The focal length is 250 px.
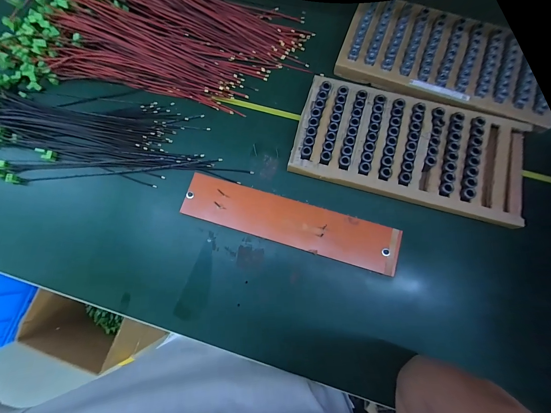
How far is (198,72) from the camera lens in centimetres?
45.6

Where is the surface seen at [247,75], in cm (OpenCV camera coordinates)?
(-5.2, -24.7, 46.3)

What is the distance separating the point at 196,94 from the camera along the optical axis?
456mm

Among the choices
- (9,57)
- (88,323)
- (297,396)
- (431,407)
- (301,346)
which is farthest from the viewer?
(88,323)

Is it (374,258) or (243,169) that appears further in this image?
(243,169)

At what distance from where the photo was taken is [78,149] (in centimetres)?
43.7

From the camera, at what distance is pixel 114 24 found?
47.0 centimetres

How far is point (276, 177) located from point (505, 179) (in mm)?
359

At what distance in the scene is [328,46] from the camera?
18.29 inches

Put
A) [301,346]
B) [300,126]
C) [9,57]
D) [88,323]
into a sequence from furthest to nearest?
[88,323] → [9,57] → [300,126] → [301,346]

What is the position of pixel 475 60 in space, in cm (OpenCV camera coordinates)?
(34.3, -25.1, 42.3)

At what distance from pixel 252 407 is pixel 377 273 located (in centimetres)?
23.9

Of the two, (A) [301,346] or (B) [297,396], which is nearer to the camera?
(B) [297,396]

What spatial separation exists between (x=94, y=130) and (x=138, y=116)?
0.08m

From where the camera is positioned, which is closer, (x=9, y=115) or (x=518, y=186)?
(x=518, y=186)

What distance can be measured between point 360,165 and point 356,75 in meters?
0.18

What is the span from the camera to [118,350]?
2.286 ft

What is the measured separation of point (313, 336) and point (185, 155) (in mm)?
359

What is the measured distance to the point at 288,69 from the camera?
1.541ft

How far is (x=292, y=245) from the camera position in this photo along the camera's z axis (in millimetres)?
389

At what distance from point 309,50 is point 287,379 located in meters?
0.55

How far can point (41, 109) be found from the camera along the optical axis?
0.44m

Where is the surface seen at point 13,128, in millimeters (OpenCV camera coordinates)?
(-463, -138, 435)
